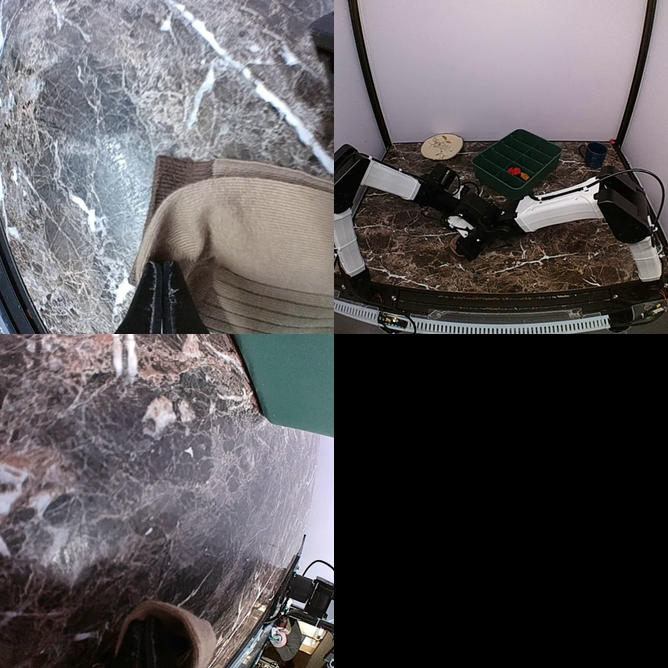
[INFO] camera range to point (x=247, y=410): 13 centimetres
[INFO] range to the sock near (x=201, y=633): 9 centimetres
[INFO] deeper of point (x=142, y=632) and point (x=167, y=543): point (x=167, y=543)
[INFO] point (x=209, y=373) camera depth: 9 centimetres
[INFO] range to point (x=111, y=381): 6 centimetres
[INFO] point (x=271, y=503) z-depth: 21 centimetres
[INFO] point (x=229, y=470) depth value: 13 centimetres
